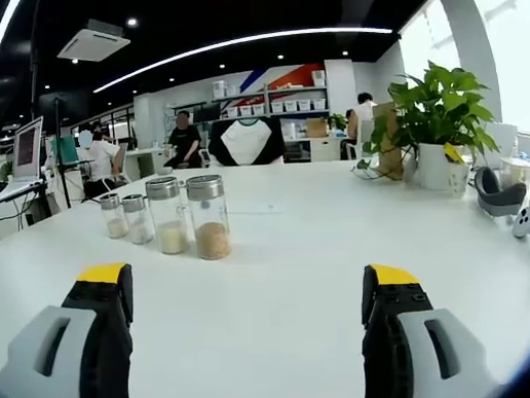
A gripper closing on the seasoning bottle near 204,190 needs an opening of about 5 cm.
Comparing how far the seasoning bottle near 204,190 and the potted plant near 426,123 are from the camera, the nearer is the seasoning bottle.
